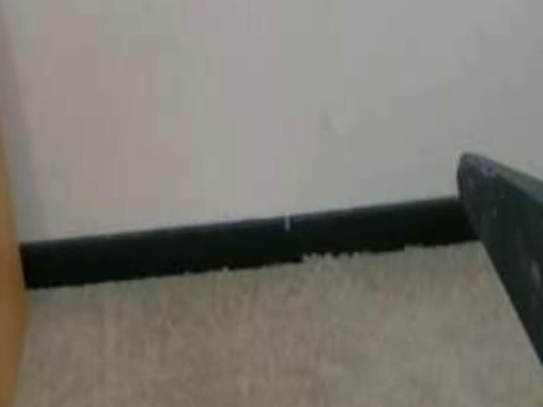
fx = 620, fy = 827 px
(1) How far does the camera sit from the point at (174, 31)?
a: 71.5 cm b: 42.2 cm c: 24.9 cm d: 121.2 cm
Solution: a
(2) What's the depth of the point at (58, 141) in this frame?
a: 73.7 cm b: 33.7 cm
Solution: a
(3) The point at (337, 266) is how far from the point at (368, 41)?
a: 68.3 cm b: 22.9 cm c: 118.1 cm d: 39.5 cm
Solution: b
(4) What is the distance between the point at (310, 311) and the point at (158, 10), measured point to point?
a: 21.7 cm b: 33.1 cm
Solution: b
